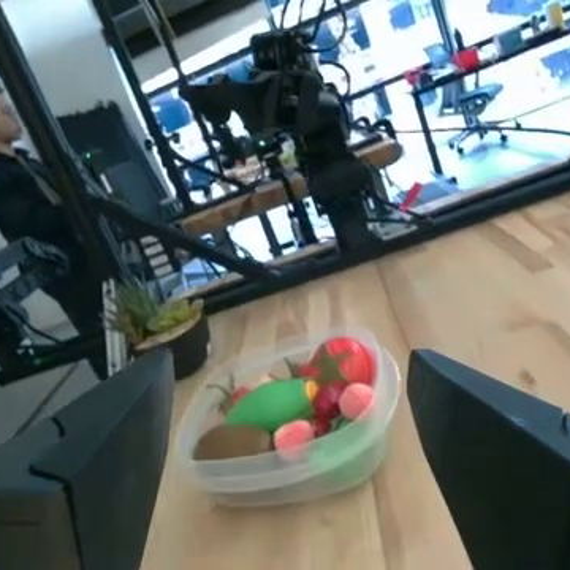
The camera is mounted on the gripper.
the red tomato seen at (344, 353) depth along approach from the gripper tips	270 millimeters
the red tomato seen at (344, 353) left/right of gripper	right
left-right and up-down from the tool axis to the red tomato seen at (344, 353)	right by 59 millimeters, then down by 142 millimeters
